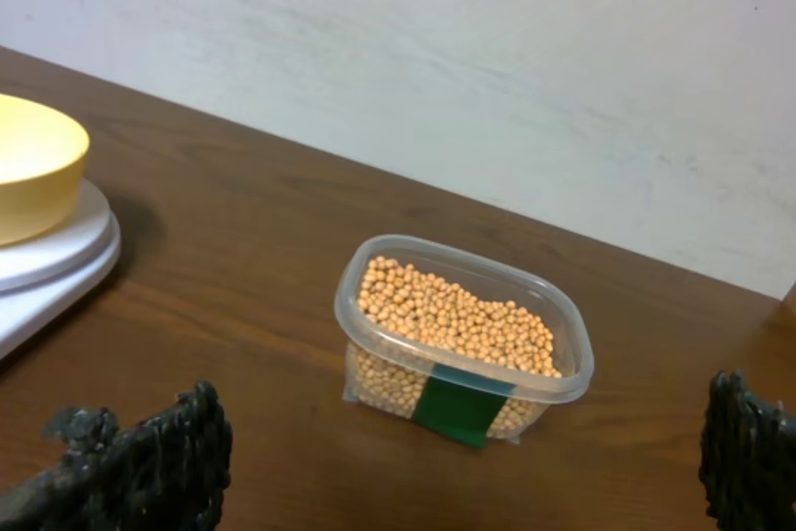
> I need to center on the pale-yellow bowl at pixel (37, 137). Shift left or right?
Left
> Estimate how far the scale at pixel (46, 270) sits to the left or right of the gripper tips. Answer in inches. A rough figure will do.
Left by 9 inches
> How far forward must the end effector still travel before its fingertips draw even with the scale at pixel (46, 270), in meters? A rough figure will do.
About 0.16 meters
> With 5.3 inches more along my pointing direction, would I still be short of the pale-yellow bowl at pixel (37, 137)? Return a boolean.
True
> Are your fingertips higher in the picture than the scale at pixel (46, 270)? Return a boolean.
False
